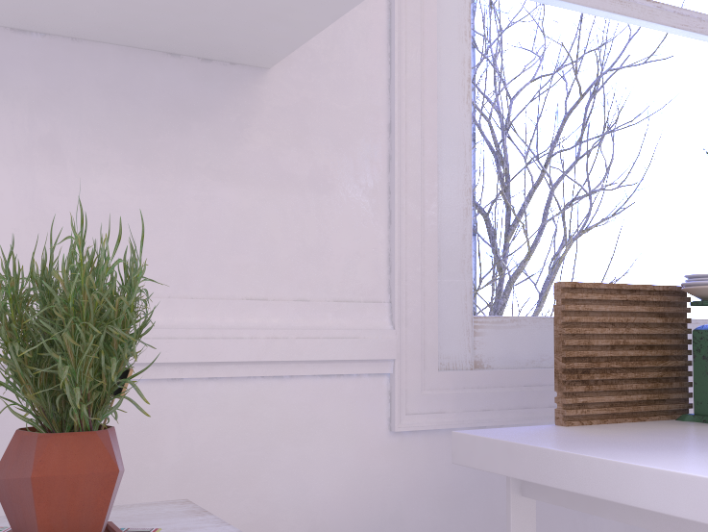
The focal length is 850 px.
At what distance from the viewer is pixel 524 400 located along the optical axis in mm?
1721

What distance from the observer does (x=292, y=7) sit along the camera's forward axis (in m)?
1.23

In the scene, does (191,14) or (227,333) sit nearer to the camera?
(191,14)

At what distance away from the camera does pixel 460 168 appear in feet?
5.71

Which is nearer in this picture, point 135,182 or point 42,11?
point 42,11

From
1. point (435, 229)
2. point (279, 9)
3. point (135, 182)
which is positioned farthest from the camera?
point (435, 229)

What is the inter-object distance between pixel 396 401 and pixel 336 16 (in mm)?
695

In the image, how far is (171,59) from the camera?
56.5 inches

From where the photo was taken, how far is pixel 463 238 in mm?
1731

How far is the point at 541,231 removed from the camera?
3.74 metres

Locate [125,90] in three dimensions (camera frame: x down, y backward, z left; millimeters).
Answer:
(-284, -1396, 372)

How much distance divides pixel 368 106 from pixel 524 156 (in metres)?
2.13

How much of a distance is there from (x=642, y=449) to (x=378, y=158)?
0.75m

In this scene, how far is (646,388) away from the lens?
4.79 feet

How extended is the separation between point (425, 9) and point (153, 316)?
80cm

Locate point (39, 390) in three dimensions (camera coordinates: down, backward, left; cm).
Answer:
(13, -86, 32)

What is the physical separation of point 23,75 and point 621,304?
3.41 ft

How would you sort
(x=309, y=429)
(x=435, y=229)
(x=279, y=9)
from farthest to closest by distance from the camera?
(x=435, y=229)
(x=309, y=429)
(x=279, y=9)

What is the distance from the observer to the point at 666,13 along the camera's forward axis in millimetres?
2186

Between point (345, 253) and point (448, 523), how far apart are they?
0.56m

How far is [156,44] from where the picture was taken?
4.57 ft

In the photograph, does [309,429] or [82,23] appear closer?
[82,23]

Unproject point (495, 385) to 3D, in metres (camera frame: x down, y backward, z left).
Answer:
(0.24, -1.70, -0.28)
